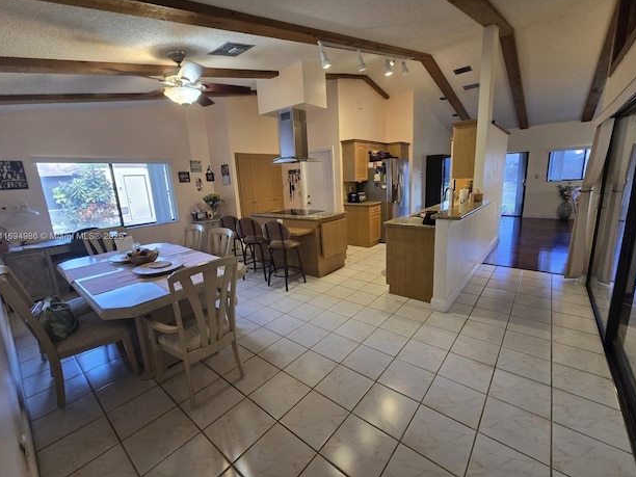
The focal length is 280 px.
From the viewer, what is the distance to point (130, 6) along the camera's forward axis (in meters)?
2.01

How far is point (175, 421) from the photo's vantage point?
5.98ft

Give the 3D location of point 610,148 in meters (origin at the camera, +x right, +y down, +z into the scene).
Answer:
(3.17, -0.98, 3.01)

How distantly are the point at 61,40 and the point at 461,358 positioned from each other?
13.5 ft

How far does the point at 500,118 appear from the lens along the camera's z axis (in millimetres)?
7697

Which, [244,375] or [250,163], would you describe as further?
[250,163]

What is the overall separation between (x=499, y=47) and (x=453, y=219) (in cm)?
362

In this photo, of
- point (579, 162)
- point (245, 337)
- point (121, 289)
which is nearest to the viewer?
point (121, 289)

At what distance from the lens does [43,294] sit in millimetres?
3832

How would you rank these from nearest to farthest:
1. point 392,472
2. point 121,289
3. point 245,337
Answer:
1. point 392,472
2. point 121,289
3. point 245,337

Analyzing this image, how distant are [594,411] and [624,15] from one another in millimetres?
3629

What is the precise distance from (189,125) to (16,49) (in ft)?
11.8

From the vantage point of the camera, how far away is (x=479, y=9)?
3055mm

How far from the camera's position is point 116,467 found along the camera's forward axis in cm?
156

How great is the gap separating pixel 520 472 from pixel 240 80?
5664 mm

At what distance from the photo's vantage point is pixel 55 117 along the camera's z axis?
14.0ft

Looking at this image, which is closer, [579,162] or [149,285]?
[149,285]

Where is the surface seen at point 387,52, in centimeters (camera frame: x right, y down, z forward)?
(100, -268, 406)

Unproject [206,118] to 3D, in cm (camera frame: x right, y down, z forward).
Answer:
(-235, -253, 603)

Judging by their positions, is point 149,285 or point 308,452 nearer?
point 308,452

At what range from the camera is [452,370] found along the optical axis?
2135mm

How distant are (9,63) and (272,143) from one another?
4387mm

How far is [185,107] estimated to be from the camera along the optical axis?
549 cm
